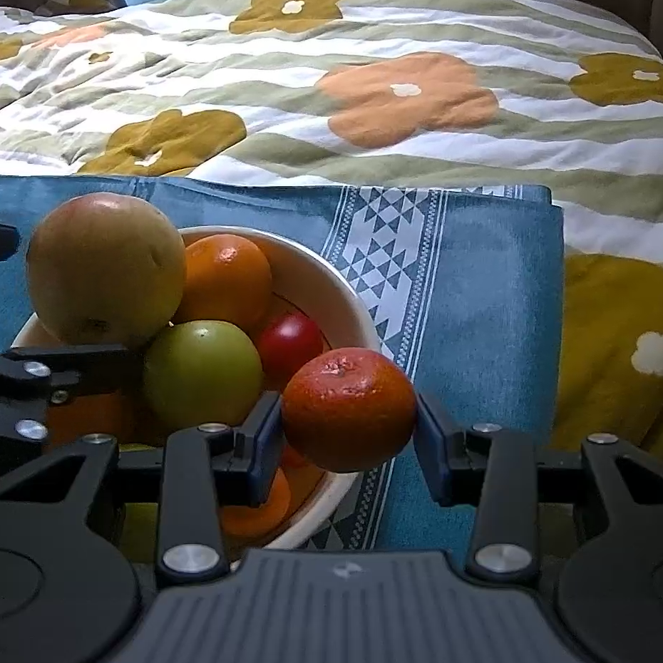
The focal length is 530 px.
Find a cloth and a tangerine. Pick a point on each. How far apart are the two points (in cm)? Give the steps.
Cloth: pixel (454, 276), depth ≈ 29.5 cm
Tangerine: pixel (347, 405), depth ≈ 12.5 cm
Offset in the image plane ≈ 6.9 cm
Depth offset = 29.5 − 12.5 = 17.0 cm
Distance = √(offset in the image plane² + depth offset²) = √(6.9² + 17.0²) = 18.3 cm
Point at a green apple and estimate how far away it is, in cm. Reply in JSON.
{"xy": [201, 366], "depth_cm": 21.4}
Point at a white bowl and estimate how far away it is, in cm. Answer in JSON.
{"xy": [308, 282], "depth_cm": 27.1}
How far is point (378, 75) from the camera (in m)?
0.83
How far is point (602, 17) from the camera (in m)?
1.00
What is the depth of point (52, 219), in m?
0.20
